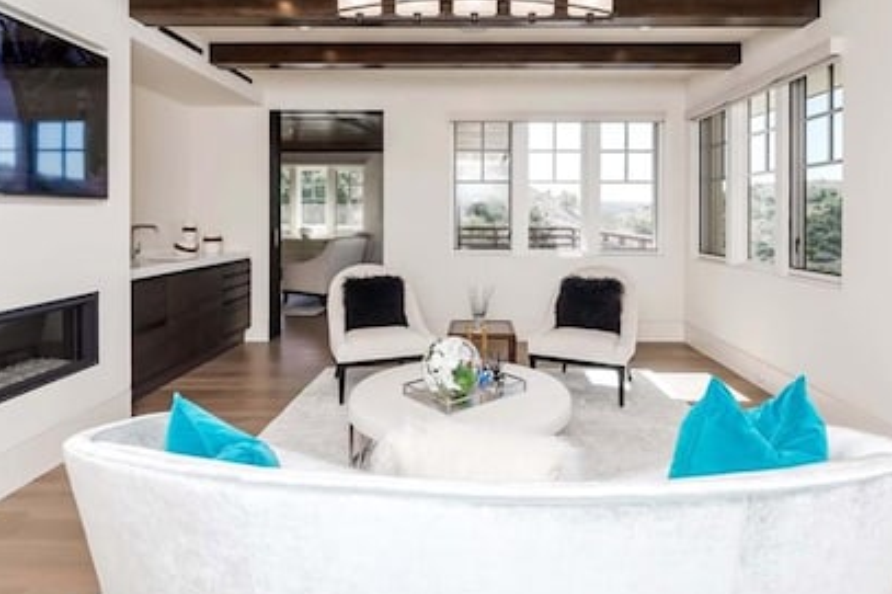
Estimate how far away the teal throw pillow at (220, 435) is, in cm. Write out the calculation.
Endpoints: (170, 405), (279, 466)
Physical size ~ 30.6 cm
Size in pixels = sqrt((279 - 170)**2 + (466 - 405)**2) = 125 px
Focal length ~ 650 px
Depth = focal length * physical size / size in pixels = 650 * 30.6 / 125 = 159.1 cm
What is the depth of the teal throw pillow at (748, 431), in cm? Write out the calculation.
Endpoints: (674, 443), (827, 428)
Physical size ~ 38.2 cm
Size in pixels = sqrt((827 - 674)**2 + (443 - 428)**2) = 154 px
Depth = focal length * physical size / size in pixels = 650 * 38.2 / 154 = 161.2 cm
